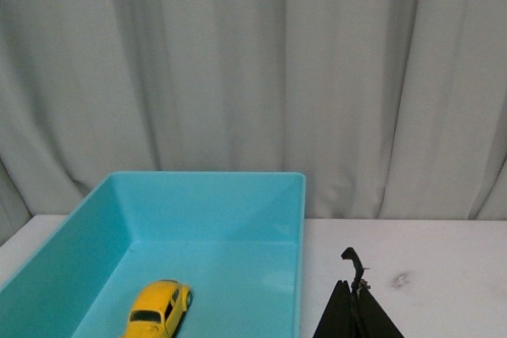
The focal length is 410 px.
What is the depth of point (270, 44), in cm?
44.8
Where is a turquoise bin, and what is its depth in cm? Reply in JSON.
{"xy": [285, 254], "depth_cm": 51.9}
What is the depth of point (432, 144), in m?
0.510
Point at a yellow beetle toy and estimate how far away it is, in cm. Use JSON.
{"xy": [152, 326], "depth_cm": 36.6}
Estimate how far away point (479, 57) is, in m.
0.444
